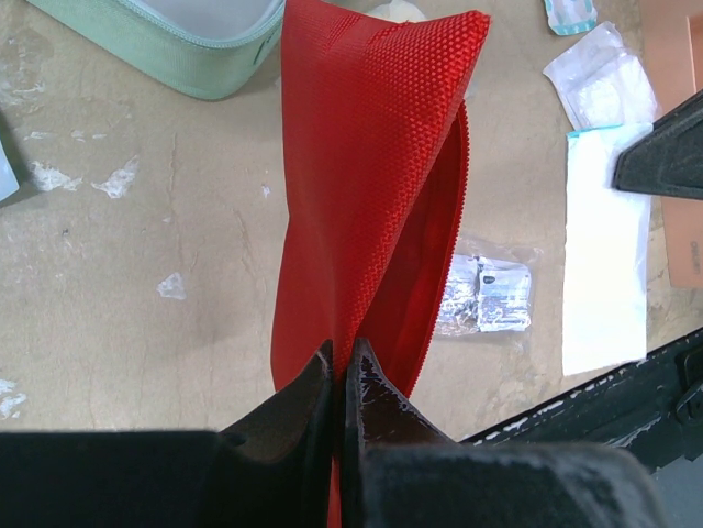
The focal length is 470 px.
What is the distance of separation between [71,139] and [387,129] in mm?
250

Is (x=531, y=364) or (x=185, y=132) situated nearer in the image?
(x=185, y=132)

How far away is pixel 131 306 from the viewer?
0.954ft

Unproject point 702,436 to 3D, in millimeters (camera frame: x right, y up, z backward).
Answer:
(363, -178, -465)

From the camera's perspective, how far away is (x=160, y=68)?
266 millimetres

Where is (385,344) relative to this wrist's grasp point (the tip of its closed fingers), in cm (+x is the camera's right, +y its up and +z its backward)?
(1.2, 0.0, -0.5)

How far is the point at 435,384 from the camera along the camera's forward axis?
0.366m

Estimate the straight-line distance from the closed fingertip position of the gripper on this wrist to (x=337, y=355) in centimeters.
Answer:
2.9

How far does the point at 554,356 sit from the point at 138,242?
13.44 inches

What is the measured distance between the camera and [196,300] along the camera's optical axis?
0.303 m

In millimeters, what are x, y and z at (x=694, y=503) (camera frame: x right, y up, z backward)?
(359, -250, -469)

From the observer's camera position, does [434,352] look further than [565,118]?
No

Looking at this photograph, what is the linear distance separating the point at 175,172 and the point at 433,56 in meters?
0.243

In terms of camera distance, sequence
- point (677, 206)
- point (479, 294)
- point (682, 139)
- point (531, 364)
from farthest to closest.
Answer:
point (677, 206) → point (531, 364) → point (479, 294) → point (682, 139)

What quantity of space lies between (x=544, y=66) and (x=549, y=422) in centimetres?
30.6

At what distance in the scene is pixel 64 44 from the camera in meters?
0.273

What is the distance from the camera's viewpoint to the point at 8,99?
0.872 feet

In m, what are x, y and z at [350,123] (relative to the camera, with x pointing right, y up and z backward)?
(0.000, 0.032, -0.108)

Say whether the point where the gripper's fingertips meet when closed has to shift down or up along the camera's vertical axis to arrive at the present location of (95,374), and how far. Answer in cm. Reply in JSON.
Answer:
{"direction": "down", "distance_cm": 3.9}

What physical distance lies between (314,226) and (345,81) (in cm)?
4.0

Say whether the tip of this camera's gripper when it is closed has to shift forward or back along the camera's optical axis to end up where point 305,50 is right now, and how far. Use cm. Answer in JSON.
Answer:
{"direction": "back", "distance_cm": 2.1}

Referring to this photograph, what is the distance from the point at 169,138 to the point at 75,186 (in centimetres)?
6.0

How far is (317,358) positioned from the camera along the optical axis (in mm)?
122

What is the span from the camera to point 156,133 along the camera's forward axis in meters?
0.292

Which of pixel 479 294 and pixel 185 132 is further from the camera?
pixel 479 294

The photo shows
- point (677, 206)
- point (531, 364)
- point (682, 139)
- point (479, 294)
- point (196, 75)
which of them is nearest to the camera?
point (682, 139)

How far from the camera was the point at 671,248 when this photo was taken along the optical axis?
17.58 inches
